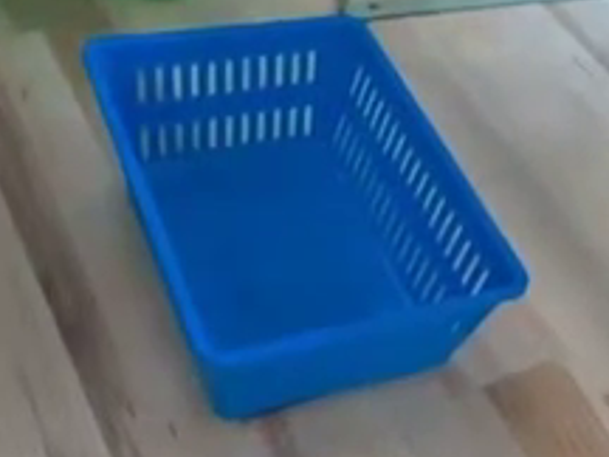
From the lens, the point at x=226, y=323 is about 0.342 m away.
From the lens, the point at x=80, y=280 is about 0.349 m away.
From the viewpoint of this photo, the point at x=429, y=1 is 0.509 m away.
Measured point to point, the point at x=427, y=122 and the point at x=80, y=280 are 0.142 m apart.
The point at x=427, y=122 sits 0.345 m from the camera.
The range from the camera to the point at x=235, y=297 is 0.351 m.
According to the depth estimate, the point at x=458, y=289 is 0.329 m from the camera.
